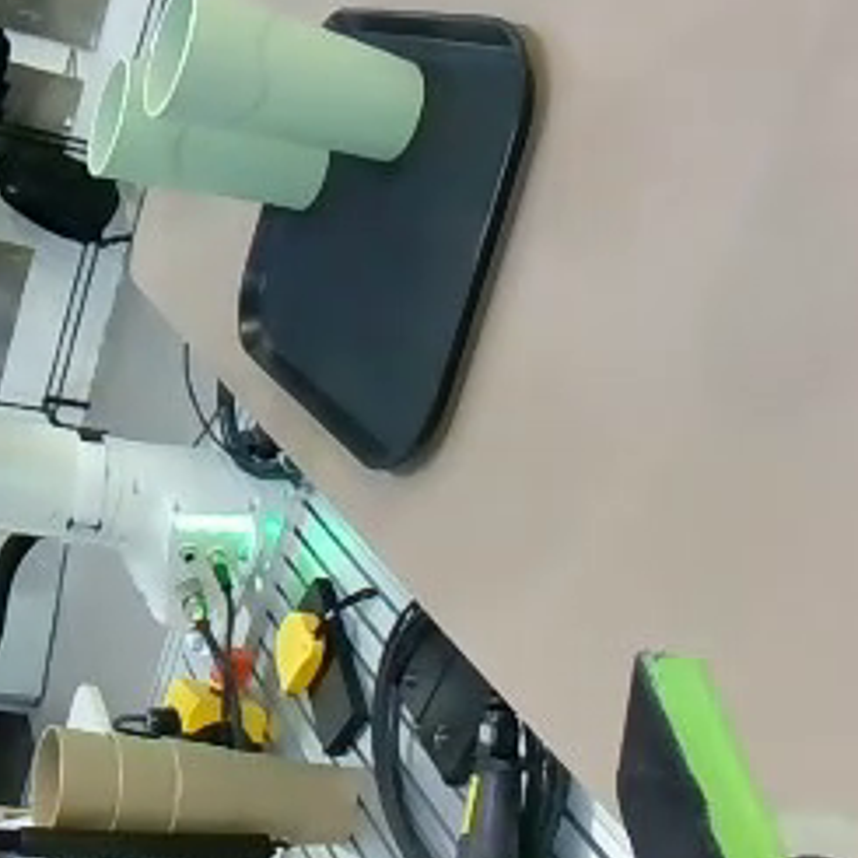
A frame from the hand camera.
If you cut the picture in two and binned the half with the cup, which half, left or right, did you bin?
Answer: Left
Measuring x from the photo's centre, increasing to the right, is the cup's horizontal error negative or positive?
Answer: Negative
